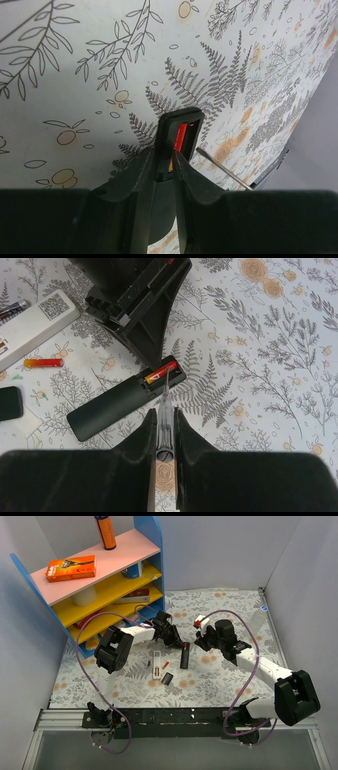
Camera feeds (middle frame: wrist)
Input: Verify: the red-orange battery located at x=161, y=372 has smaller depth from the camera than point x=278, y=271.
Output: yes
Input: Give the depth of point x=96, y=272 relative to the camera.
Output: ~6.5 inches
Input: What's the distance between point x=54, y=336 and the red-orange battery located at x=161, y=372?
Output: ~5.8 inches
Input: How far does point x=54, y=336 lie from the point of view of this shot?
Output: ~10.4 inches
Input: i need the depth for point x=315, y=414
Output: ~11.0 inches
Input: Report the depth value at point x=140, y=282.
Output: ~6.6 inches
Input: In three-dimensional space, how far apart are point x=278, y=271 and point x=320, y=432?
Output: ~9.5 inches
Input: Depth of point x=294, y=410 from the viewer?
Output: ~11.0 inches
